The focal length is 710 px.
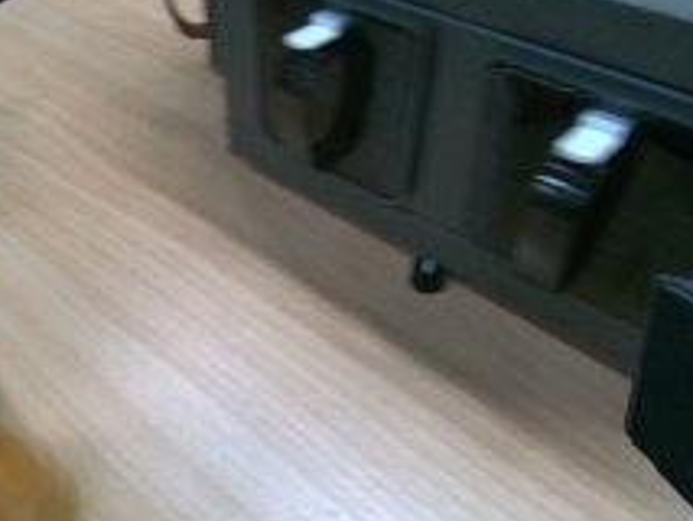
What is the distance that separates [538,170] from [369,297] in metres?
0.104

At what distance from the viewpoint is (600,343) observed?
0.923 feet

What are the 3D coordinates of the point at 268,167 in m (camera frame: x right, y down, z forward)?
(-0.038, -0.044, 0.335)

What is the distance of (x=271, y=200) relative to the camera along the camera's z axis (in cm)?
35.6

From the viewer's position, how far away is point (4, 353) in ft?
0.943

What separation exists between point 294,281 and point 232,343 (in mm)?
43

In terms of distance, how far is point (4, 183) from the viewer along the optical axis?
370 mm

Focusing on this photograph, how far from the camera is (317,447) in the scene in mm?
263

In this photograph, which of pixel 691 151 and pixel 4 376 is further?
pixel 4 376

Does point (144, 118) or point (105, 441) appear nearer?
point (105, 441)

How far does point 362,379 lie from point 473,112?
0.112 m

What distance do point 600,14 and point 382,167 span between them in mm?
103

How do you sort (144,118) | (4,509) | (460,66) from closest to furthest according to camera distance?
(4,509) → (460,66) → (144,118)

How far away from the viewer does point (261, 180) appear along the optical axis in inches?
14.38

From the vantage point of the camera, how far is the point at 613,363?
28.6cm

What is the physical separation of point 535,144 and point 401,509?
0.129m

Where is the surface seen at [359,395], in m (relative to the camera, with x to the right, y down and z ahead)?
(0.004, 0.053, 0.282)

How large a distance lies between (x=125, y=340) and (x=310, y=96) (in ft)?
0.426

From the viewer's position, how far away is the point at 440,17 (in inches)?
8.98

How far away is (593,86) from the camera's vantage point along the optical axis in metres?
0.210

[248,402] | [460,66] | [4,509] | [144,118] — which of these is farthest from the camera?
[144,118]

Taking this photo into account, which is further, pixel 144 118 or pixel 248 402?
pixel 144 118

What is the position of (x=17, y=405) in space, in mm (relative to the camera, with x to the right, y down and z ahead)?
(-132, 59, 270)
